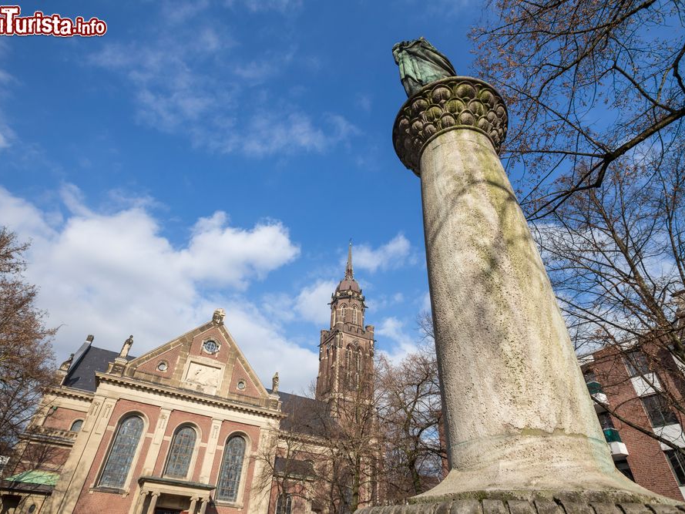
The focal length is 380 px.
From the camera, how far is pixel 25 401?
670 inches

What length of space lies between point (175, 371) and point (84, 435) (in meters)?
6.58

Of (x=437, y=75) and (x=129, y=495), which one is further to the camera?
(x=129, y=495)

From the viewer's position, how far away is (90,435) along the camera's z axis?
75.0 feet

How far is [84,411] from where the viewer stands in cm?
2977

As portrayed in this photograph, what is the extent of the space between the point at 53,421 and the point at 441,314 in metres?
36.0

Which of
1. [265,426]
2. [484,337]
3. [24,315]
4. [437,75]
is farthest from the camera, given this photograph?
[265,426]

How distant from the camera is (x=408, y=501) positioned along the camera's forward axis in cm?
221

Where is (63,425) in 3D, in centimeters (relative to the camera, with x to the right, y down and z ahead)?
(-2125, 1286, 2862)

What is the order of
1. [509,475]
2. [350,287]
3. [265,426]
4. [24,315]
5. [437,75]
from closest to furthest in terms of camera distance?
[509,475] < [437,75] < [24,315] < [265,426] < [350,287]

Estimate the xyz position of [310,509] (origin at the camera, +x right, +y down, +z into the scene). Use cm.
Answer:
(-226, 1803, 2720)

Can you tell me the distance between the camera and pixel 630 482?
77.2 inches

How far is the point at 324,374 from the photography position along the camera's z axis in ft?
191

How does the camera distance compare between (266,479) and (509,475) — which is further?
(266,479)

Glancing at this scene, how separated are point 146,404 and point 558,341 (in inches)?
1134

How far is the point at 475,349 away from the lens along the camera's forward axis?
2.52 metres

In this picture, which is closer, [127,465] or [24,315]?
[24,315]

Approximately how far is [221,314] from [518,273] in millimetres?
32484

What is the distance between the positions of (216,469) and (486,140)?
28355mm

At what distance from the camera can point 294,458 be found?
1022 inches

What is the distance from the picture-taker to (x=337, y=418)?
20936 millimetres

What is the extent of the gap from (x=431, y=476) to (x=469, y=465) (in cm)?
1861

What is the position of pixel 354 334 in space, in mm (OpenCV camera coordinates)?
(1908, 12078, 59341)
